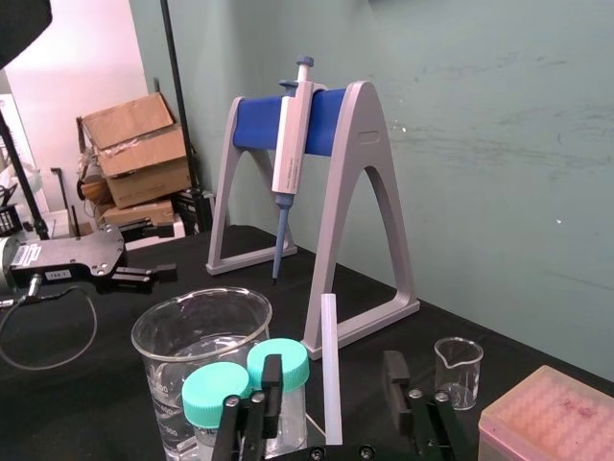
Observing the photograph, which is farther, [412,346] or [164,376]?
[412,346]

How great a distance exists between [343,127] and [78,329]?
0.42 m

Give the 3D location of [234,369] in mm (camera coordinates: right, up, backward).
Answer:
(-41, -70, -200)

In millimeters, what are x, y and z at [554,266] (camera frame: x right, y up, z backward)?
(395, -48, -607)

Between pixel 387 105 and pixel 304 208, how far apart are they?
46.1 centimetres

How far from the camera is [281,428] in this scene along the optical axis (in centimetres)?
20.8

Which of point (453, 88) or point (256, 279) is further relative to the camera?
point (453, 88)

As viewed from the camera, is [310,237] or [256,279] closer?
[256,279]

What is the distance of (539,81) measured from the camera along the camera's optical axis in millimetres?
558

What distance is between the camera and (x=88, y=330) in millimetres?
481

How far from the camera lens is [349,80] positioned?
884mm

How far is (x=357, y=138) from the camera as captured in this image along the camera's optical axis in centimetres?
36.1

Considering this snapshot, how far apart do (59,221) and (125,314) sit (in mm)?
1269

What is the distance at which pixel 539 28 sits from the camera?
0.54 metres

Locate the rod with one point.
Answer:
(332, 356)

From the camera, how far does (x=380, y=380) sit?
0.36m

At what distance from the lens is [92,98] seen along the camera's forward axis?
7.473 ft

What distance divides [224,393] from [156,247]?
0.63 m
